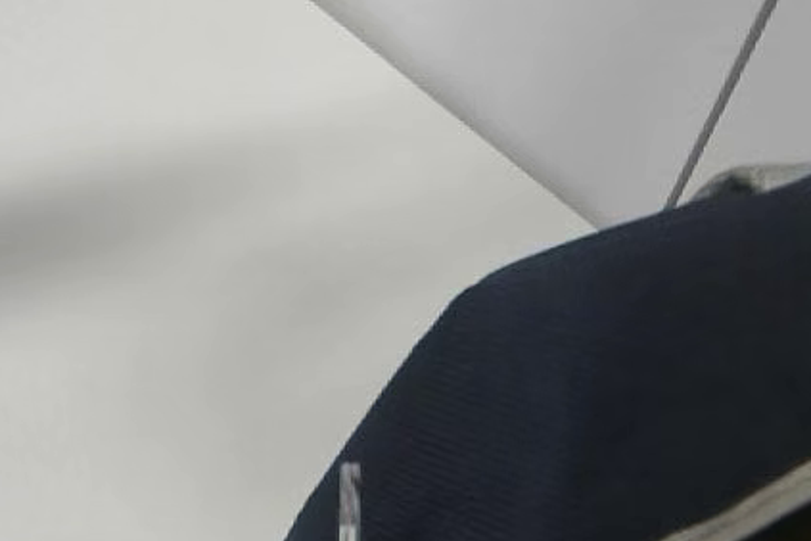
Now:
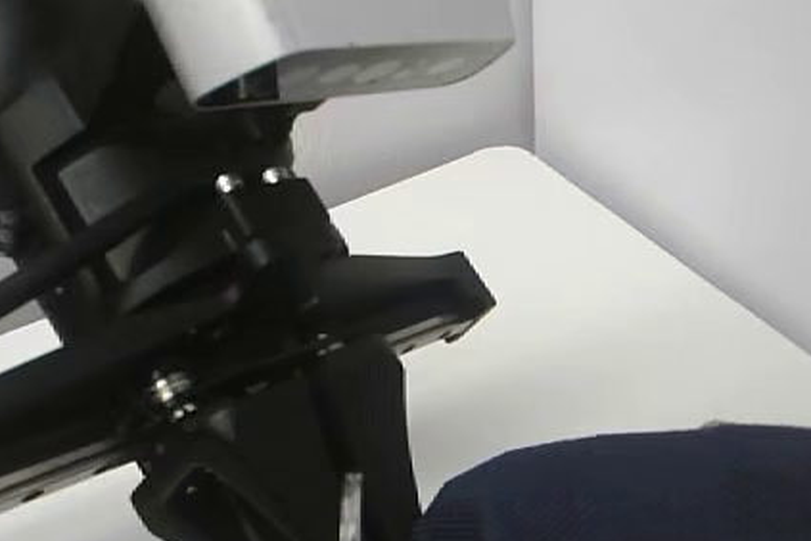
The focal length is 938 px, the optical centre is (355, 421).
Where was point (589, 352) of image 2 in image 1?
[353, 169]
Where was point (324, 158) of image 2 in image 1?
out of view
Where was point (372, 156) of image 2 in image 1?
out of view
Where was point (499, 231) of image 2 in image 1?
[247, 40]
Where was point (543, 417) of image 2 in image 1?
[313, 227]
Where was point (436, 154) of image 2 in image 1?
out of view
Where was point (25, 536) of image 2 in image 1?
out of view
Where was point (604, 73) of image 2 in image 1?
out of view
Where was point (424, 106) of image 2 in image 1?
out of view
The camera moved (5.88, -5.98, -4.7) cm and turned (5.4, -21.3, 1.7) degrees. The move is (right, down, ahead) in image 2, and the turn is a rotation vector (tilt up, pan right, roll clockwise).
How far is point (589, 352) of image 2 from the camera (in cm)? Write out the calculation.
Same point in image 1: (353, 169)
Lens distortion: small
Corrected for the turn = (353, 169) rotated by (-5.4, 21.3, -1.7) degrees = (708, 243)
Shift in x = 708 - 589 = 119 px
Pixels from centre = 708 - 355 = 353 px
Depth = (focal length × move right - pixels from centre × move ahead) / shift = (938 × 5.88 - 353 × (-4.7)) / 119 = (5515.44 - (-1659.1)) / 119 = 7174.54 / 119 = 60.3 cm
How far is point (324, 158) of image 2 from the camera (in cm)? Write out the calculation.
Same point in image 1: out of view, so can't triangulate
Estimated depth ≈ 74.9 cm
